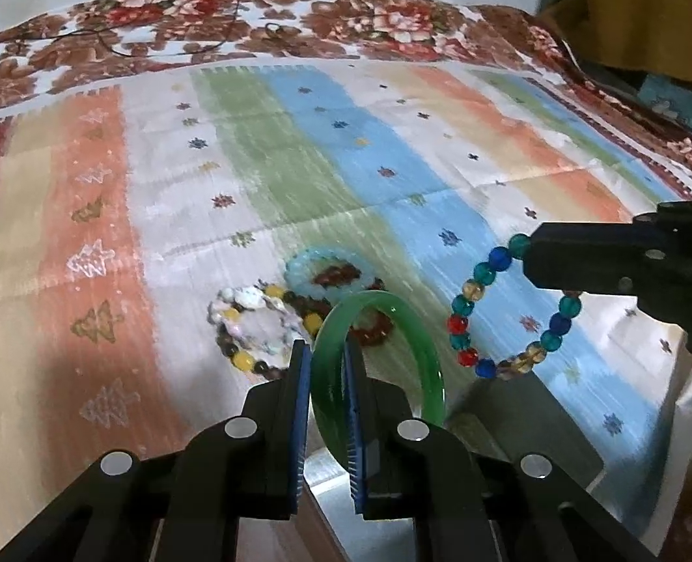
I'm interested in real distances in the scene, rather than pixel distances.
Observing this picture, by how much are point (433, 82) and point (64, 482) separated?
80.2 centimetres

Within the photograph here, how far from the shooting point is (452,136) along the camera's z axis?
53.8 cm

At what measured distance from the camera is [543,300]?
0.34 meters

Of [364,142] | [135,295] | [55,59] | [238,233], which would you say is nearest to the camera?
[135,295]

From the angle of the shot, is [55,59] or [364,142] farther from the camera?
[55,59]

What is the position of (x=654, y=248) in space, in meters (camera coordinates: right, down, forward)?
(0.100, -0.009, 0.100)

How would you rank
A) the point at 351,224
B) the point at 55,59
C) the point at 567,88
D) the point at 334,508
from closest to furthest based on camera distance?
the point at 334,508 → the point at 351,224 → the point at 55,59 → the point at 567,88

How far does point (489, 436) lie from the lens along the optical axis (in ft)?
0.79

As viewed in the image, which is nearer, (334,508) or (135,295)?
(334,508)

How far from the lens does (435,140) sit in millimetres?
516

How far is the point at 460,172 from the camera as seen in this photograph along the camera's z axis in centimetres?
46.9

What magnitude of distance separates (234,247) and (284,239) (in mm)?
45

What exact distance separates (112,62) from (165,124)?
0.960ft

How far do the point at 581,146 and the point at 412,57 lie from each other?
0.42 meters

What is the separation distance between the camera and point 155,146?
0.41 m

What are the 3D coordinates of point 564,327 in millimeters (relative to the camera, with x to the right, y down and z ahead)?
(86, 19, 140)

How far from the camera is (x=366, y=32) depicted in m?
0.83

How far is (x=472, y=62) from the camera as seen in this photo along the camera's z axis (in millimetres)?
874

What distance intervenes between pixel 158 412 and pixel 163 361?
3.9cm

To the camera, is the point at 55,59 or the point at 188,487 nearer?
the point at 188,487

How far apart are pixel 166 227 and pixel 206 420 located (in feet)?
0.60

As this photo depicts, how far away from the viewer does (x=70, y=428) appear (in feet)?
0.63

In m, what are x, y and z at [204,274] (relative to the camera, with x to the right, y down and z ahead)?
(-0.111, -0.004, 0.303)
